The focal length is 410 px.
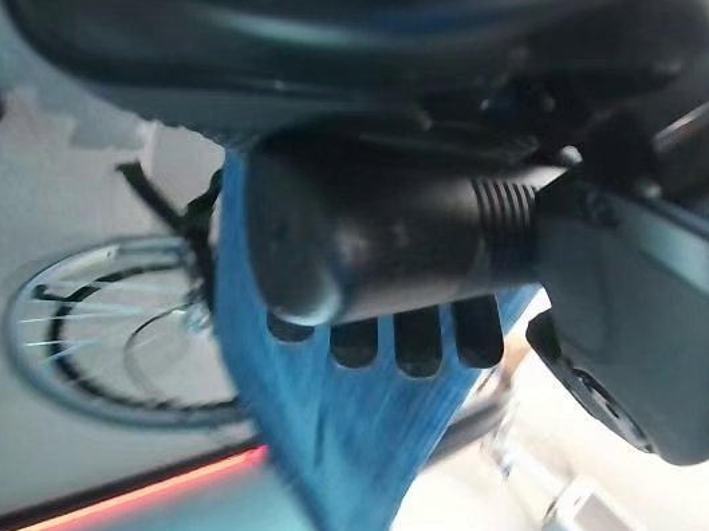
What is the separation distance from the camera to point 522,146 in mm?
76

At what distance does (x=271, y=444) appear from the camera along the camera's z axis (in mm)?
267

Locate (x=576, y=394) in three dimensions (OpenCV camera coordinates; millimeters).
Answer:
(54, 31, 92)

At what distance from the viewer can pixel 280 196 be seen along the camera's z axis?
0.073 m

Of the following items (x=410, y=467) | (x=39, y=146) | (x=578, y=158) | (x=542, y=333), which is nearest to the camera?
(x=578, y=158)

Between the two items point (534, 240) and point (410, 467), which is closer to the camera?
point (534, 240)

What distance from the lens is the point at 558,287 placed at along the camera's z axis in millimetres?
82

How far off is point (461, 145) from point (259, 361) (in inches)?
9.00

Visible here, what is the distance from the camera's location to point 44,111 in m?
0.645

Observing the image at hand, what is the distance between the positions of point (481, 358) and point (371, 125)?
0.316 ft

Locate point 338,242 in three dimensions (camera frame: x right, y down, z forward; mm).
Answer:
(-2, -4, 65)

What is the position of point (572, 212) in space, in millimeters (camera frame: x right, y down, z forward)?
(38, -9, 69)

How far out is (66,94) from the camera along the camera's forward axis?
652mm

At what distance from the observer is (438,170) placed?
2.88 inches

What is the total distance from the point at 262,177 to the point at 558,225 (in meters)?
0.056

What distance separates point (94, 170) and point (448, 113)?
79.6 cm

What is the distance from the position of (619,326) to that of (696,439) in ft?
0.066

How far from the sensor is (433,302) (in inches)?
3.24

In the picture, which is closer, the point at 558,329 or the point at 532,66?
the point at 532,66

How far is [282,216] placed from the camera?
2.89 inches

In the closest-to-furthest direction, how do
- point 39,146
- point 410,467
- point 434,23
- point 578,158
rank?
1. point 434,23
2. point 578,158
3. point 410,467
4. point 39,146

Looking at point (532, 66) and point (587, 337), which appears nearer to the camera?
point (532, 66)
